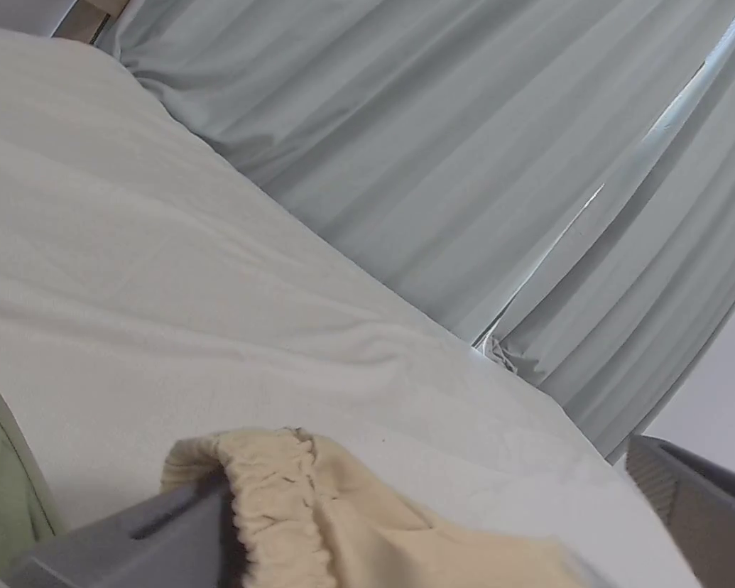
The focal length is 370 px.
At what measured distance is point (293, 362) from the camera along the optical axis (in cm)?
38.3

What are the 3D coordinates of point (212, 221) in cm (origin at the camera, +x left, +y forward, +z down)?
(22.6, 52.4, -10.0)

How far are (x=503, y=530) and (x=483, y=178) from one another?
92.2cm

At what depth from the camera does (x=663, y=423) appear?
1.57 meters

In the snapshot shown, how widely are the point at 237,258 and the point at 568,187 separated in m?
1.05

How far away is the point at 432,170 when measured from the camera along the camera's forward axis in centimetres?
99.3

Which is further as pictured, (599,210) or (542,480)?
(599,210)

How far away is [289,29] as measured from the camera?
0.79 m

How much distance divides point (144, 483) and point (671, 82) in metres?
1.69

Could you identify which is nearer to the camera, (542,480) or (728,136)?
(542,480)

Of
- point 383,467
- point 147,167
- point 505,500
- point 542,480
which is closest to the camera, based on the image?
point 383,467

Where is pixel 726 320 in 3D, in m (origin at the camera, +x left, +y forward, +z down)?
(-2.012, 1.471, 0.206)

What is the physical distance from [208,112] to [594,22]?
45.65 inches

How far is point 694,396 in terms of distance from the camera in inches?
58.69

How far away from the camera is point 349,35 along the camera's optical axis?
81.0 centimetres

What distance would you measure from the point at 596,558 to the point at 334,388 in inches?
17.38

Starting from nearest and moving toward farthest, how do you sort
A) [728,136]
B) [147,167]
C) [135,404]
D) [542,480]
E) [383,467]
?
[135,404] → [383,467] → [147,167] → [542,480] → [728,136]

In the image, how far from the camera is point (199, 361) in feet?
0.93

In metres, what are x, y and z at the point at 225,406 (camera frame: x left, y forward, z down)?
(0.105, 0.266, 0.082)

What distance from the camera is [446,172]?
1000 mm

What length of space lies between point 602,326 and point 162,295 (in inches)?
63.72

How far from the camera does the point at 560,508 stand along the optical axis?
48.8cm

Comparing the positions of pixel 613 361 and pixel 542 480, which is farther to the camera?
pixel 613 361
